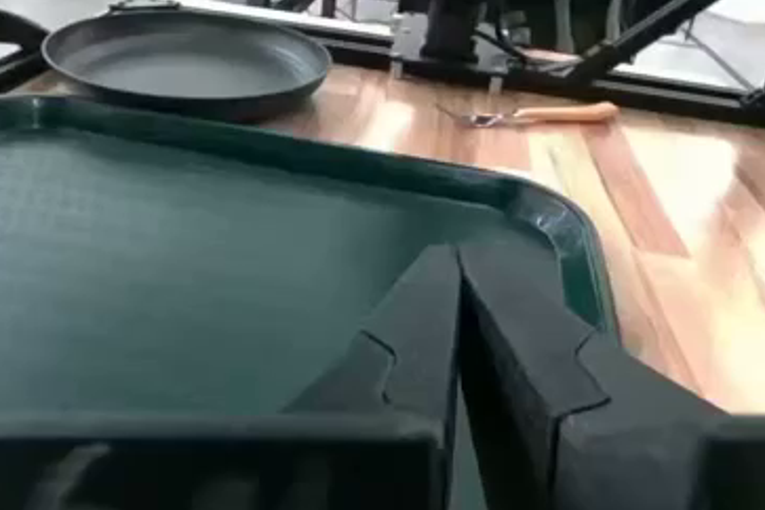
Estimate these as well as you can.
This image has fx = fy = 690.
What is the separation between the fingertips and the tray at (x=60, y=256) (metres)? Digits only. 0.333
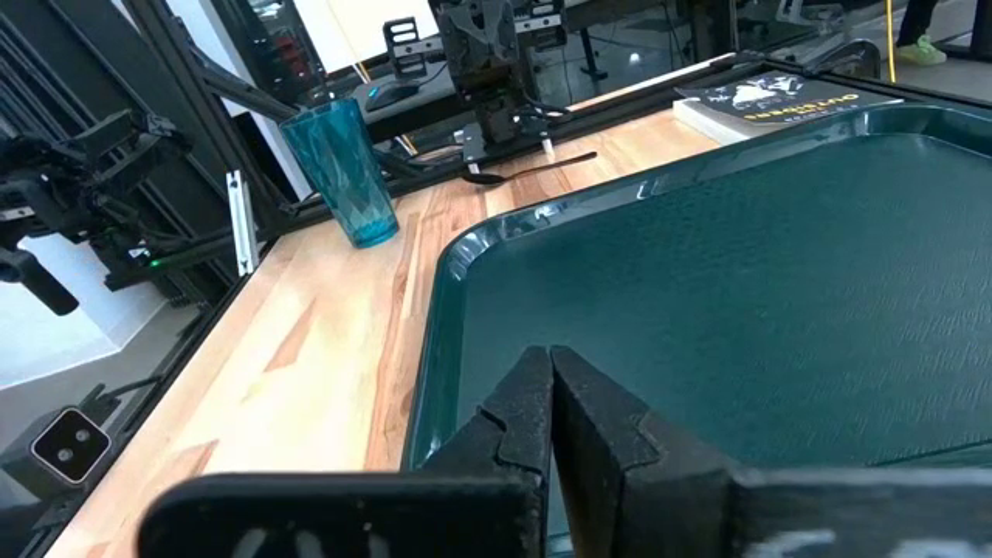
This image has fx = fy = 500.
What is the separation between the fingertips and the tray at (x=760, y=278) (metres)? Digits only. 0.275
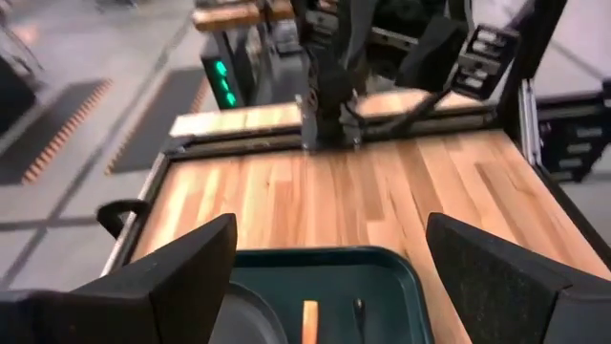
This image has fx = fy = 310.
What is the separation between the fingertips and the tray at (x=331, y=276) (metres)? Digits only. 0.378
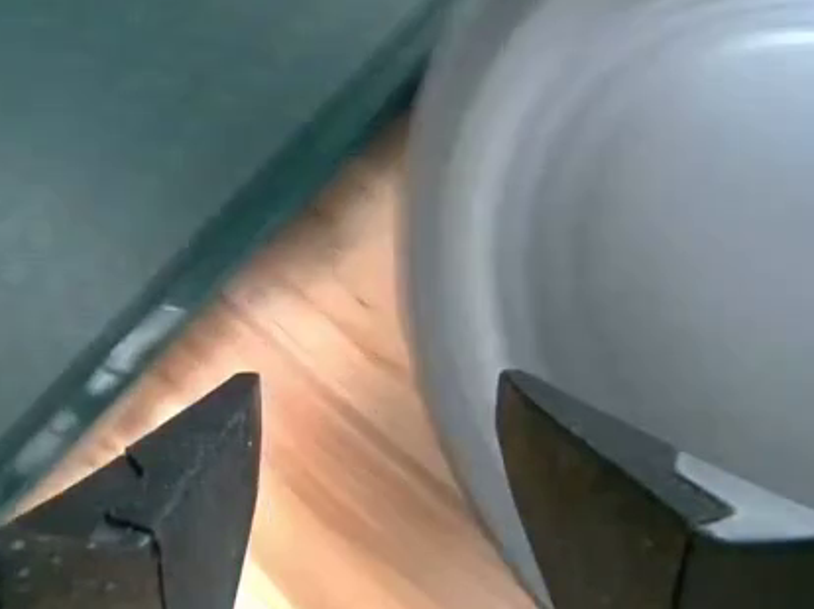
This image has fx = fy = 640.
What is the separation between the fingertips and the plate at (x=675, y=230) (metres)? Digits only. 0.109
